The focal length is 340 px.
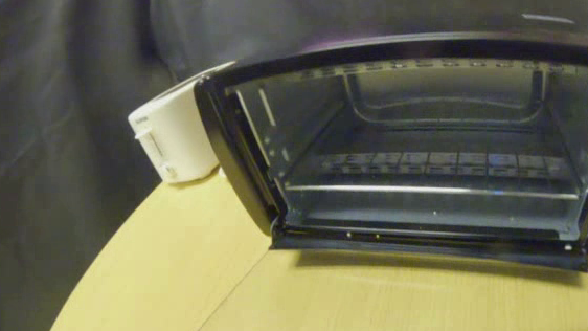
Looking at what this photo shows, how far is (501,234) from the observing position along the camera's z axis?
21.0 cm

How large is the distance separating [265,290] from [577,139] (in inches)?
12.07

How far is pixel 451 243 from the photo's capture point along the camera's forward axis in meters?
0.231

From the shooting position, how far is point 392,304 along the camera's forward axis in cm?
23.4

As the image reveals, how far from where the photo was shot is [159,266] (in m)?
0.396

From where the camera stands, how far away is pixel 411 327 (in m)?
0.211

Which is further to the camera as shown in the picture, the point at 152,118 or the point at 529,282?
the point at 152,118

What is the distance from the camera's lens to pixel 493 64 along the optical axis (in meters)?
0.150

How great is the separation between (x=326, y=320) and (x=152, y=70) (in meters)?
0.912

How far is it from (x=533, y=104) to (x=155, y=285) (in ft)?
1.678

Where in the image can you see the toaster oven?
(454,151)

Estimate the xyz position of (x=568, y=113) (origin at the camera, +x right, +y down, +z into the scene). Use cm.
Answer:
(22.7, -7.0, 22.9)

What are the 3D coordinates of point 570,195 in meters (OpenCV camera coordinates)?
(0.184, 0.013, 0.178)

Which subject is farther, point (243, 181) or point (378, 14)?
point (378, 14)

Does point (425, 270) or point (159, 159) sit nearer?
point (425, 270)

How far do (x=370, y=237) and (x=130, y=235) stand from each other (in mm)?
404

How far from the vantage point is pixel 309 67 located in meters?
0.198

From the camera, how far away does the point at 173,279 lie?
0.365m
